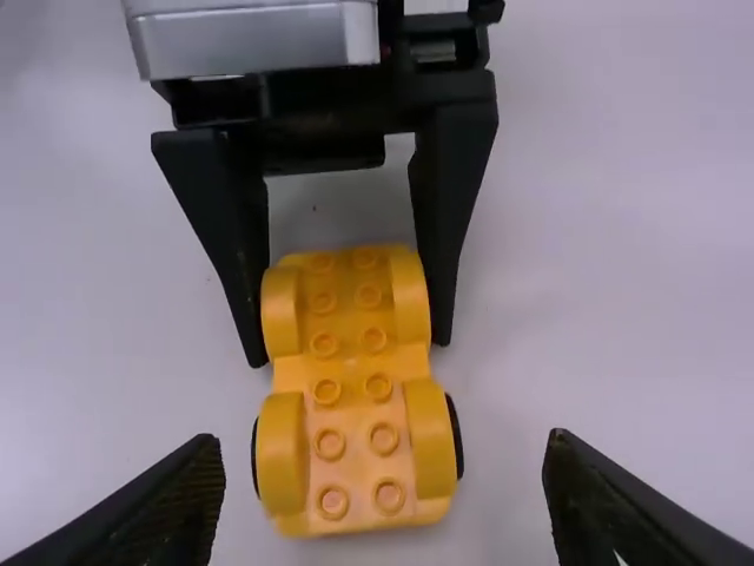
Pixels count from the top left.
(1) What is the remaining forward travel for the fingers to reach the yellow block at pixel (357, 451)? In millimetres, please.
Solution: Close to 29 millimetres.
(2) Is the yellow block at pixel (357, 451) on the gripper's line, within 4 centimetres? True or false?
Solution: True.
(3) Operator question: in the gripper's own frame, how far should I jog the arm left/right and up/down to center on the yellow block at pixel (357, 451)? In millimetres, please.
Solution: It's 7 millimetres left and 27 millimetres down in the gripper's frame.
